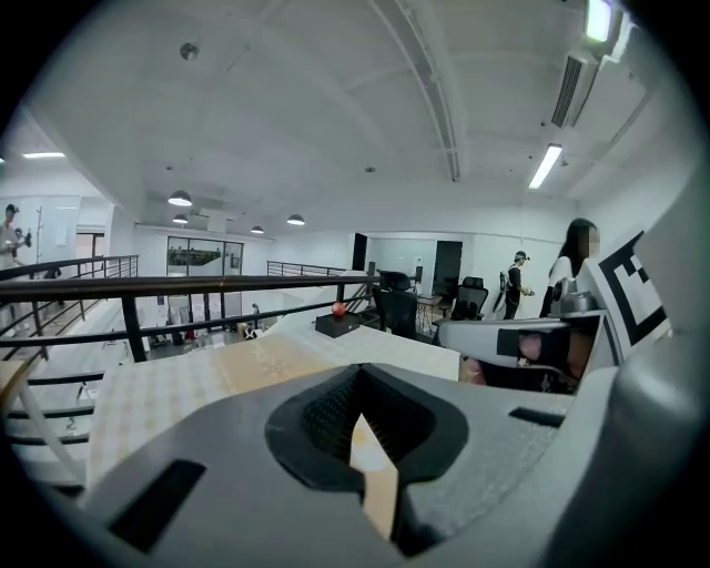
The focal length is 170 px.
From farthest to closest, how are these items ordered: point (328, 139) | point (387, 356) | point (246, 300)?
point (246, 300)
point (328, 139)
point (387, 356)

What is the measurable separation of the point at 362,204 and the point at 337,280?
3.959 metres

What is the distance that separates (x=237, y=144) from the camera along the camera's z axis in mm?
2405

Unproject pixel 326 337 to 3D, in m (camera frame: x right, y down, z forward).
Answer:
(-0.149, 0.281, 0.804)

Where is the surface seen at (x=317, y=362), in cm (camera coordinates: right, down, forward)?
(-14.6, 30.4, 58.6)

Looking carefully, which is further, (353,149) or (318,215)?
(318,215)

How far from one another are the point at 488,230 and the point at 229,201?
7.858 metres

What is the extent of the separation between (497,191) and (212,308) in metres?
10.458

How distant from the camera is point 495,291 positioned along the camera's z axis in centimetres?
296.2

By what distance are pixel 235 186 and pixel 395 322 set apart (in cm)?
579.4

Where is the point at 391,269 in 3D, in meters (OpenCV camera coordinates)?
(1.273, -0.468, 6.087)

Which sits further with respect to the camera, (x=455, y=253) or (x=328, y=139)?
(x=455, y=253)

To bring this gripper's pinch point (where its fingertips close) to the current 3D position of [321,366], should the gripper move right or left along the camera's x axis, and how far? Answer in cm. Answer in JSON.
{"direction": "left", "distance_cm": 13.5}

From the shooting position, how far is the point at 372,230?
4.597 meters

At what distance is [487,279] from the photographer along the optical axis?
120.66 inches

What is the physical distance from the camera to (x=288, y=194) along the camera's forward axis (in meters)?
4.882

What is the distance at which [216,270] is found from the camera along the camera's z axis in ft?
17.126

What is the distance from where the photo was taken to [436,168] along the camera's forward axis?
3.134m

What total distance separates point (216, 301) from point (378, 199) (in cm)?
772.3

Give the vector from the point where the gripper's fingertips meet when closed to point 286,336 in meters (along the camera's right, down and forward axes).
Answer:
(-0.347, 0.215, 0.648)

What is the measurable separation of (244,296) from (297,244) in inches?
129.88

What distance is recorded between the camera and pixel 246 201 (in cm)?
503.5

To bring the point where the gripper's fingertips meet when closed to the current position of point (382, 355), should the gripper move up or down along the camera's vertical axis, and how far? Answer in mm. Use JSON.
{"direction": "down", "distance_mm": 266}

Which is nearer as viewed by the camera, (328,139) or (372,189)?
(328,139)

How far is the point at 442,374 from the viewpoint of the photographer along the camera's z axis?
0.542 m

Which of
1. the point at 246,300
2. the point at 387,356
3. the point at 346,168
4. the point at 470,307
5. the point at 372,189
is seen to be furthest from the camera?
the point at 246,300

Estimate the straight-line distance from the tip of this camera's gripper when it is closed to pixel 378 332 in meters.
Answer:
0.880
